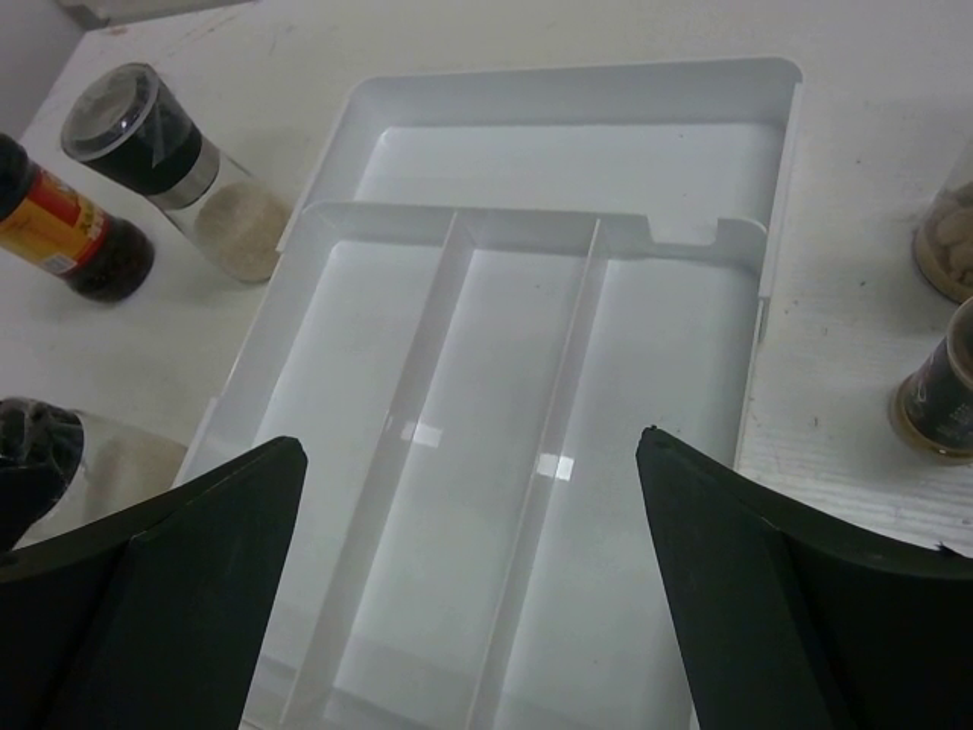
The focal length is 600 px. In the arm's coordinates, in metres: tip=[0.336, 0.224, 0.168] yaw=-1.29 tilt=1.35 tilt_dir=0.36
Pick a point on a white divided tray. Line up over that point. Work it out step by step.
White divided tray: at (467, 342)
Spot straight below the gripper: (584, 546)
Offset right in the picture ≈ -0.055 m
Offset up in the picture ≈ 0.112 m
Picture right, in the arm's axes = (cos(yaw), sin(yaw)) = (cos(-1.29), sin(-1.29)) = (0.277, -0.961)
Picture up, in the arm's axes = (-sin(yaw), cos(yaw)) = (0.961, 0.277)
Move = offset right × picture right + offset up × picture up = -0.055 × (0.277, -0.961) + 0.112 × (0.961, 0.277) = (0.092, 0.084) m
Target = tip + move = (0.336, 0.224) + (0.092, 0.084) = (0.428, 0.308) m
Distance to move = √(0.092² + 0.084²) = 0.125 m
Lined up already (within 0.02 m)? 0.125 ≥ 0.02, so no
